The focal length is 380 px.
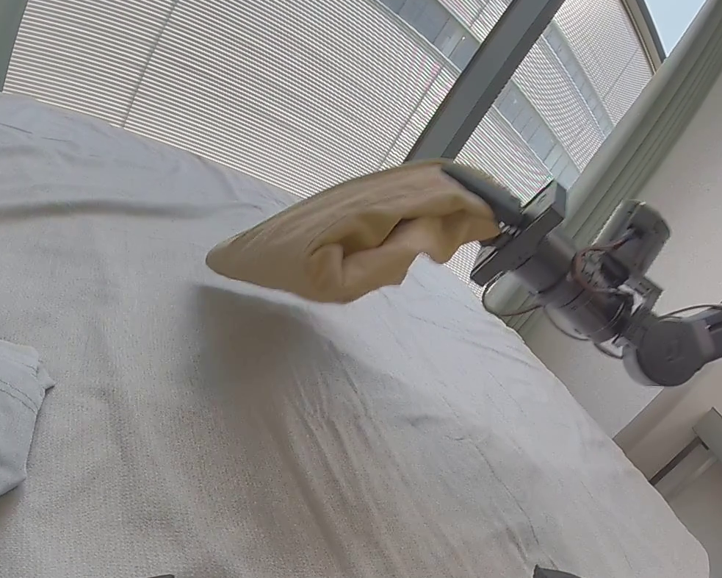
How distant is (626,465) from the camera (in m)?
0.793

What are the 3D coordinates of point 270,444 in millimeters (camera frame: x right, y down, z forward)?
(-68, 114, 263)

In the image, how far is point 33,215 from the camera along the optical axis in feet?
1.097

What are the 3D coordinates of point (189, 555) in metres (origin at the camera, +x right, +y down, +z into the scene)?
(-0.092, 0.136, 0.157)

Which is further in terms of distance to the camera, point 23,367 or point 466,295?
point 466,295

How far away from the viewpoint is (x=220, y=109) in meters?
1.091

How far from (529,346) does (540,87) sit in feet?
4.248

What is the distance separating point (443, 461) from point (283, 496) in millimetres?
205

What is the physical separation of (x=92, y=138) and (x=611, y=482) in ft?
4.101

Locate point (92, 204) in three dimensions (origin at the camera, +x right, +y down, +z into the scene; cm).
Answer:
(-32.3, -11.9, 41.6)

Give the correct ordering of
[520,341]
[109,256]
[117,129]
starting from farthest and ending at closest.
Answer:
[520,341], [117,129], [109,256]

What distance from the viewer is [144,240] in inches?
16.48

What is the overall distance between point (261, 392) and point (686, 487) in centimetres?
276.1

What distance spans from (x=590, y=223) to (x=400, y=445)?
74.40 inches

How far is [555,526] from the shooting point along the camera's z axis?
37.0 cm

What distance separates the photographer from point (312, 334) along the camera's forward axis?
1.457 feet

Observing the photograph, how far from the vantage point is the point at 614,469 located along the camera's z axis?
0.696 metres

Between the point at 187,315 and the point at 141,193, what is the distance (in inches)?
11.83

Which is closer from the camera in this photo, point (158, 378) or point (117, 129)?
point (158, 378)

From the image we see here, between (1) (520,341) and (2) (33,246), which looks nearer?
(2) (33,246)

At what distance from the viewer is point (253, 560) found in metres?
0.174

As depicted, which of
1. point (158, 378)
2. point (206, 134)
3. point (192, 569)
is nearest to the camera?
point (192, 569)

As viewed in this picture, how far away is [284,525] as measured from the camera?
207 millimetres
